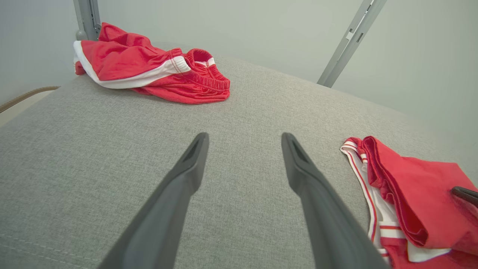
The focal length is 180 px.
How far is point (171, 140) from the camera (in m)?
0.23
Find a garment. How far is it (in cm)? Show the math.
Pixel: (173, 75)
Opposite edges: (73, 46), (229, 89)
Apparent size = sqrt((229 - 73)^2 + (89 - 46)^2) = 162 px
True size ≈ 26.1 cm
Distance from the camera = focal length * true size / apparent size = 180 * 26.1 / 162 = 29.0 cm
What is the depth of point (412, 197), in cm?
21.0
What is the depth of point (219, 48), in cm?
76.4
